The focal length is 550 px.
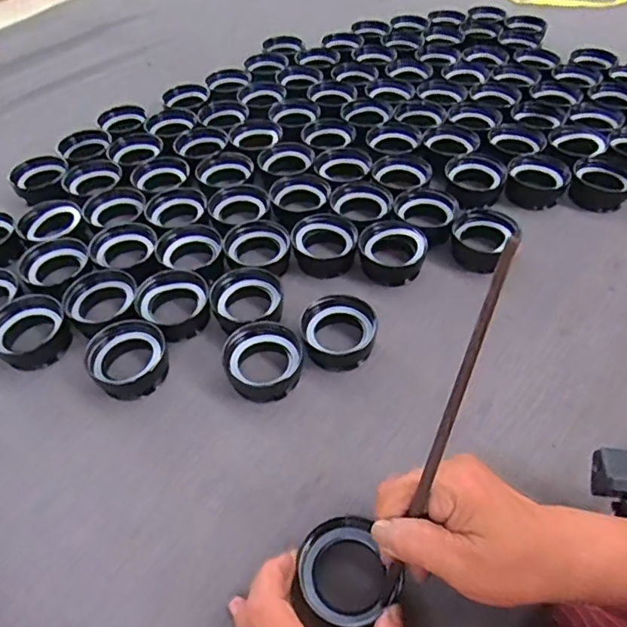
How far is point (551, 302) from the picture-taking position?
561 millimetres

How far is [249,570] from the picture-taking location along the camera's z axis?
37.2 centimetres

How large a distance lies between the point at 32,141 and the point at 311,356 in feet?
2.201

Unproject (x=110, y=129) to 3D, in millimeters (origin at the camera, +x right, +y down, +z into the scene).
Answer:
(-281, -255, 755)

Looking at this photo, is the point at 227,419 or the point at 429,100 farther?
the point at 429,100

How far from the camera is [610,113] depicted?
720mm

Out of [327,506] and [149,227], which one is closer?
[327,506]

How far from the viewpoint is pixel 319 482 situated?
419mm

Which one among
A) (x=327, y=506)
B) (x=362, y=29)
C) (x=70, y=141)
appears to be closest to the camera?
(x=327, y=506)

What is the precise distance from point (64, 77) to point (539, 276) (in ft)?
2.731

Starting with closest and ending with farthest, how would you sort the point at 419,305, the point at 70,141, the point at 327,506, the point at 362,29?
the point at 327,506 < the point at 419,305 < the point at 70,141 < the point at 362,29

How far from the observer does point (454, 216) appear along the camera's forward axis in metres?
0.612

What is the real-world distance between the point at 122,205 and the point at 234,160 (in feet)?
0.476

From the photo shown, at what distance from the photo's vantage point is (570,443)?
445 millimetres

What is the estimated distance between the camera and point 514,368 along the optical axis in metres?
0.513

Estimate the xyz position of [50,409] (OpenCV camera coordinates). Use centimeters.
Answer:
(-22.5, 8.2, 46.6)

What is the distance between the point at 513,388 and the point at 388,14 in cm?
234.3

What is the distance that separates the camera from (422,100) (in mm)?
767

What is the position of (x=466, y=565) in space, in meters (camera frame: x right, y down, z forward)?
(0.079, 0.131, 0.284)

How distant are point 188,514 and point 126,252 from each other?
1.086 feet

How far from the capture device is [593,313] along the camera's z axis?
1.798 feet

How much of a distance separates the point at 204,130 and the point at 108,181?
142 mm
